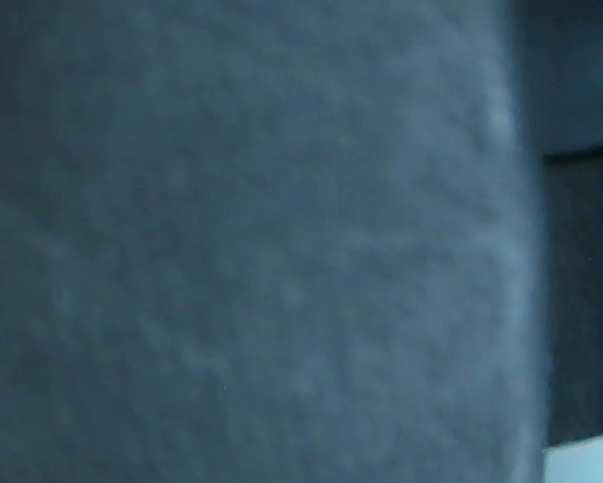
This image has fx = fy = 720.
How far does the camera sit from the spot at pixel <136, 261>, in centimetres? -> 2.5 cm
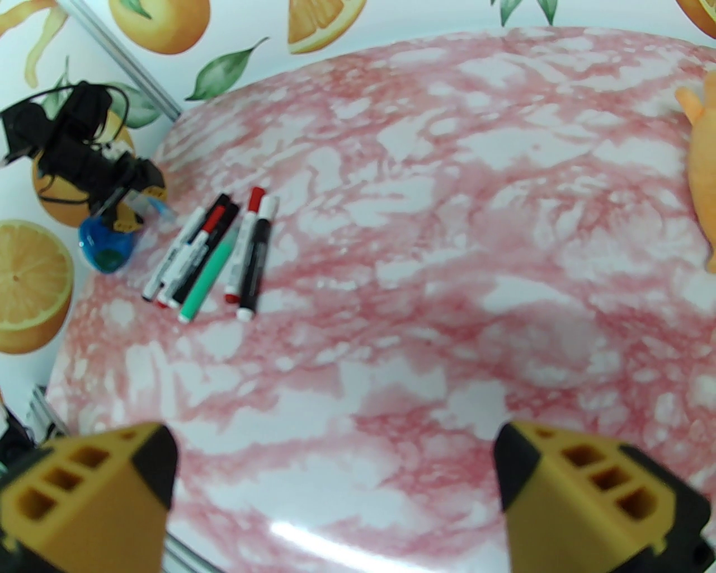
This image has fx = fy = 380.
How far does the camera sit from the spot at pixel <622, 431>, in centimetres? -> 16.2 cm
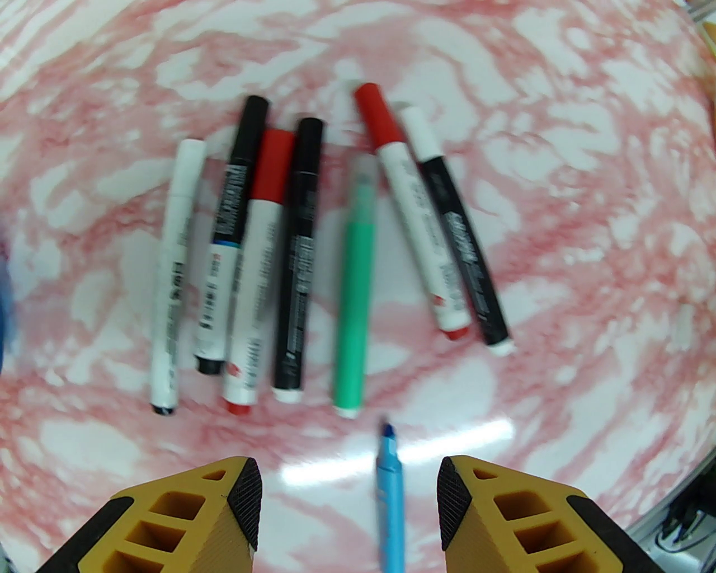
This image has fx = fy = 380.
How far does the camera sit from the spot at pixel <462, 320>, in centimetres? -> 18.6 cm
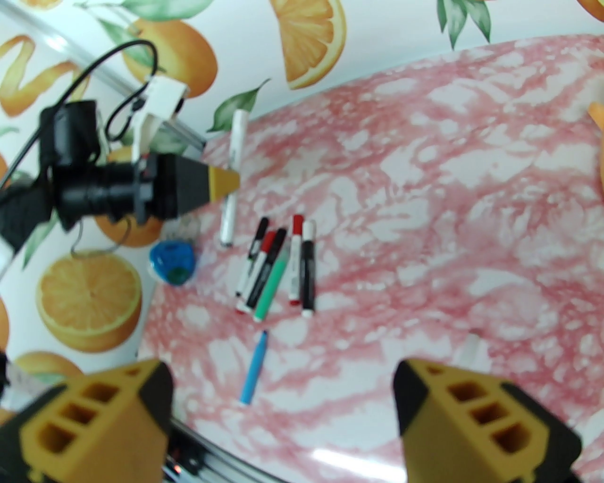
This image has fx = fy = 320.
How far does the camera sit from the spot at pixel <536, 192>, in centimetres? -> 27.1 cm
